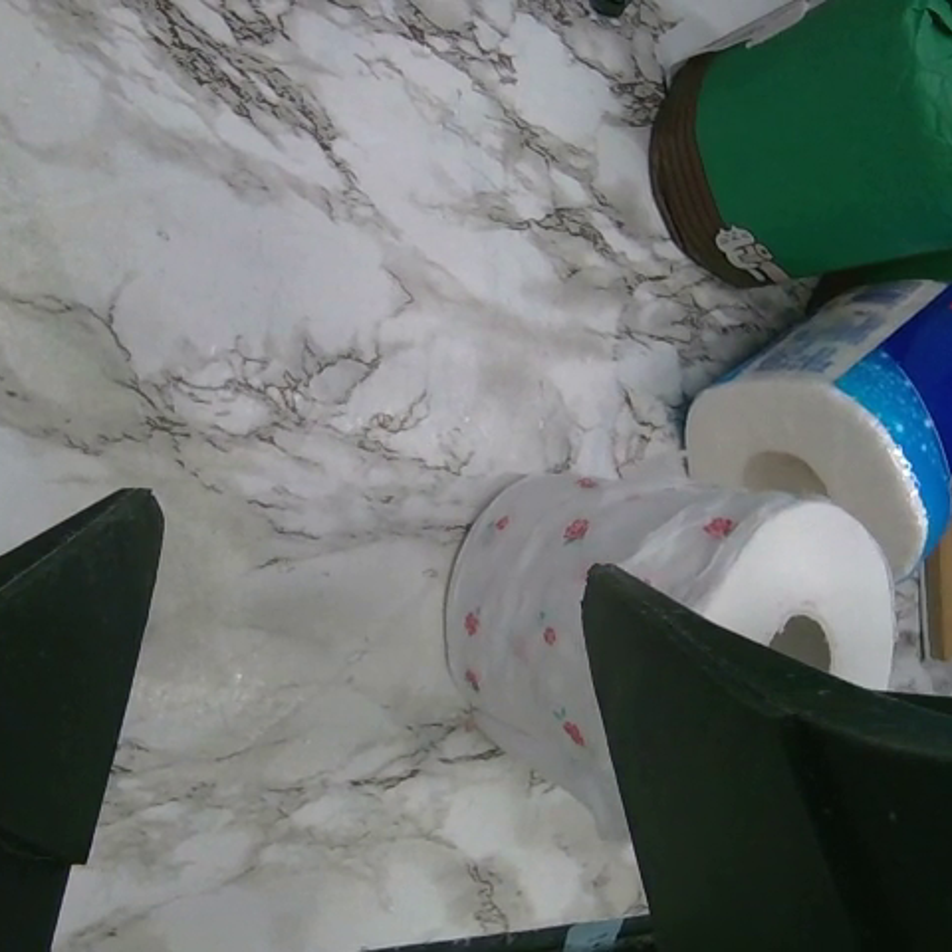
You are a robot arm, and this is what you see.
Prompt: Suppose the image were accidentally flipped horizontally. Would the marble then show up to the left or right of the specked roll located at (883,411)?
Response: right

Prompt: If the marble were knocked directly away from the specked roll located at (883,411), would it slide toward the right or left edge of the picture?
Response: left

